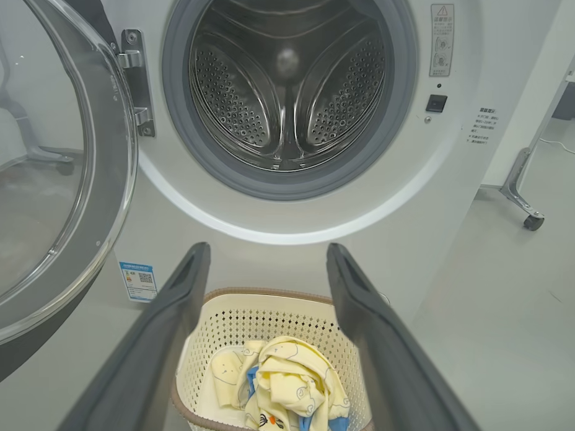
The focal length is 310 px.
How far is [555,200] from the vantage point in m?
1.253

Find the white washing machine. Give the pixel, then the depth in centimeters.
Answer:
(399, 248), 50.0 centimeters

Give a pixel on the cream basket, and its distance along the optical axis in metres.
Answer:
(267,313), 0.543 metres

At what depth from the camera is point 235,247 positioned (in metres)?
0.511

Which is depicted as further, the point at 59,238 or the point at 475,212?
the point at 475,212

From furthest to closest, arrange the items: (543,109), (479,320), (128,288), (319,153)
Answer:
(543,109)
(479,320)
(128,288)
(319,153)

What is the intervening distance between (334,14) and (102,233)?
0.344 meters

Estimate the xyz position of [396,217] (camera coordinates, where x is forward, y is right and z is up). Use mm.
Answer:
(468, 162, -3)

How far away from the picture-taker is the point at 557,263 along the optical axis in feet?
2.952

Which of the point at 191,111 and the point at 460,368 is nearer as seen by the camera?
the point at 191,111

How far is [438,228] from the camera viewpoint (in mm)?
477

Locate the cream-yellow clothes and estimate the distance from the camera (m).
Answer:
[285,387], 0.432 m

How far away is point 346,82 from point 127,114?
271 mm

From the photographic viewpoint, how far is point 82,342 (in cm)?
54.8

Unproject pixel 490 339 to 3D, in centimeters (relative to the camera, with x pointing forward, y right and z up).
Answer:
(65.9, 42.1, -25.7)

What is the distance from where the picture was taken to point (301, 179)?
0.466m

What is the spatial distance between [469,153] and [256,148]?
290 mm

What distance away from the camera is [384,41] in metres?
0.346

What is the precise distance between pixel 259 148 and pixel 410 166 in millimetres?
217

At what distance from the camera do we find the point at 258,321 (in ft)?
1.801
